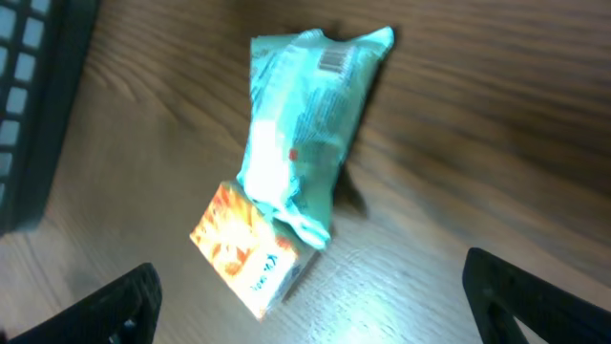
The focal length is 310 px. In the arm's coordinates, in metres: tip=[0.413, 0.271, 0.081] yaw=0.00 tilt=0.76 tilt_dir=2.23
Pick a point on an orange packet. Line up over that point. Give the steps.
Orange packet: pixel (258, 254)
Going straight down, the gripper lands at: (383, 254)
Gap right in the image ≈ -0.063 m
Gap up in the image ≈ -0.002 m
Image right, in the arm's axes = (cos(yaw), sin(yaw)) = (cos(0.00), sin(0.00)) = (1.000, 0.000)
Image up, in the arm's axes = (-sin(yaw), cos(yaw)) = (0.000, 1.000)
Move = gap right × image right + gap up × image up = -0.063 × (1.000, 0.000) + (-0.002) × (0.000, 1.000) = (-0.063, -0.002) m
Goal = tip + move = (0.413, 0.271) + (-0.063, -0.002) = (0.350, 0.269) m
Length of the move = √((-0.063)² + (-0.002)²) = 0.063 m
Lined up already (within 0.02 m)? 0.063 ≥ 0.02, so no
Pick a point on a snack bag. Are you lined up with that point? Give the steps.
Snack bag: pixel (312, 72)
Going straight down, the gripper lands at: (383, 254)
Gap right in the image ≈ -0.021 m
Gap up in the image ≈ 0.093 m
Image right, in the arm's axes = (cos(yaw), sin(yaw)) = (cos(0.00), sin(0.00)) = (1.000, 0.000)
Image up, in the arm's axes = (-sin(yaw), cos(yaw)) = (0.000, 1.000)
Move = gap right × image right + gap up × image up = -0.021 × (1.000, 0.000) + 0.093 × (0.000, 1.000) = (-0.021, 0.093) m
Goal = tip + move = (0.413, 0.271) + (-0.021, 0.093) = (0.392, 0.364) m
Length of the move = √((-0.021)² + 0.093²) = 0.095 m
Lined up (within 0.02 m)? 0.095 ≥ 0.02, so no
